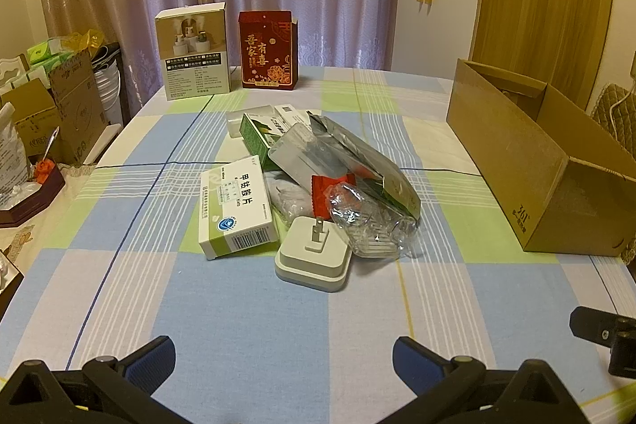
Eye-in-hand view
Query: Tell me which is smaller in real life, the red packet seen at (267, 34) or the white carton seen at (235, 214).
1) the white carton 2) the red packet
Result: 1)
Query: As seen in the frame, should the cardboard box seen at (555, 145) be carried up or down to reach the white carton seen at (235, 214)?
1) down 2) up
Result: 1)
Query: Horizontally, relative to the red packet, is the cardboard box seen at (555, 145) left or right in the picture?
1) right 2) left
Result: 1)
